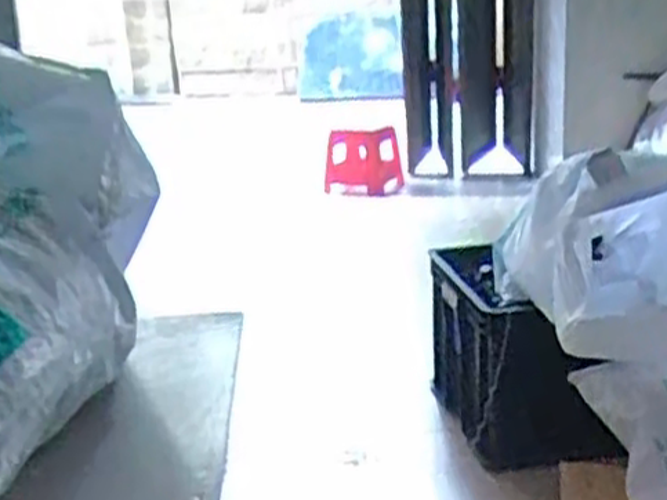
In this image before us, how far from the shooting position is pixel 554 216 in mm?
1606

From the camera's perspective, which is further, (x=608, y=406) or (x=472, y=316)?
(x=472, y=316)

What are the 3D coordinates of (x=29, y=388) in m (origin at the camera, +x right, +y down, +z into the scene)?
(-0.198, 0.091, 0.616)

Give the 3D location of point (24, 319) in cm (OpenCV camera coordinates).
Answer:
(-21.4, 4.8, 65.1)

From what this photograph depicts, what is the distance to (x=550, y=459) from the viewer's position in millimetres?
1833

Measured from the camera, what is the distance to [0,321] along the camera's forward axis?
63.2cm

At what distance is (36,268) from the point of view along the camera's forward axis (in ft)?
2.273

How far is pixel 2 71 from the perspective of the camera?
0.844 m

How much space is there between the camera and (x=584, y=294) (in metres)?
1.444

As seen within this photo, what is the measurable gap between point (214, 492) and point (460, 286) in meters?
1.330

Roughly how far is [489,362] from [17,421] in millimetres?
1343

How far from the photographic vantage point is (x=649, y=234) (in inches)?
72.64

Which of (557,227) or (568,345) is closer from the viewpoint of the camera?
(568,345)

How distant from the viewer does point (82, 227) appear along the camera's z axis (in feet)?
2.474

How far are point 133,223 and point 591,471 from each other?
1.109 meters

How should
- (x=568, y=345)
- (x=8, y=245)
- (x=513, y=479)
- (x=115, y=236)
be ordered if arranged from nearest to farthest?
(x=8, y=245), (x=115, y=236), (x=568, y=345), (x=513, y=479)

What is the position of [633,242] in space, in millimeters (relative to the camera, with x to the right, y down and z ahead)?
(593, -15, 1853)

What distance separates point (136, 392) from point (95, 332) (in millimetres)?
117

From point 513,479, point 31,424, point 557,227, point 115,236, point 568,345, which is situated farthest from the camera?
point 513,479

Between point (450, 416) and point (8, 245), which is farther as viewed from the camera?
point (450, 416)

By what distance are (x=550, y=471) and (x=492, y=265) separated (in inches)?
16.20

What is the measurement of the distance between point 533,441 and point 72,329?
1.322 metres

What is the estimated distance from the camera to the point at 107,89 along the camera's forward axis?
0.814m
